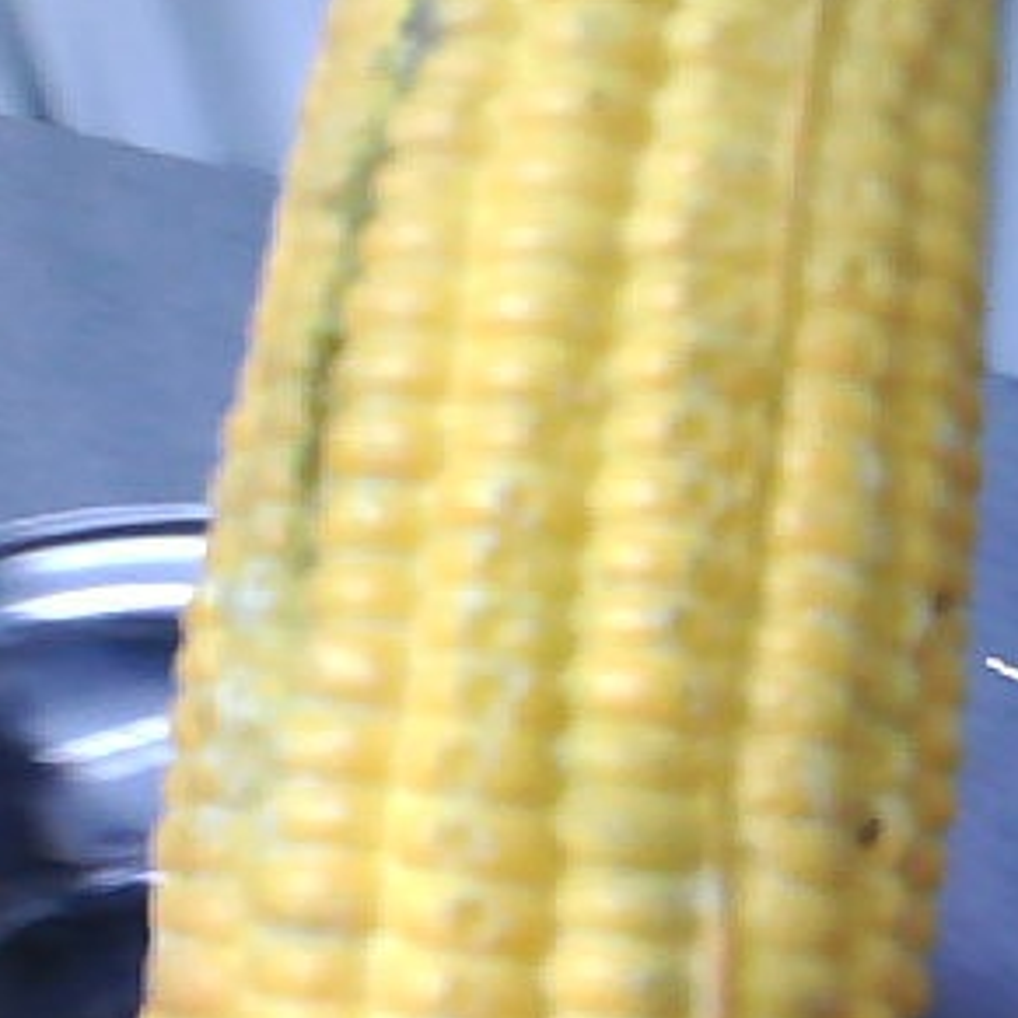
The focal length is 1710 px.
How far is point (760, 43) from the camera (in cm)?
8.6
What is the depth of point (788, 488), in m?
0.084
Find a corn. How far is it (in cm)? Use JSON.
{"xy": [550, 844], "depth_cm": 8.0}
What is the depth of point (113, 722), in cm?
35.7
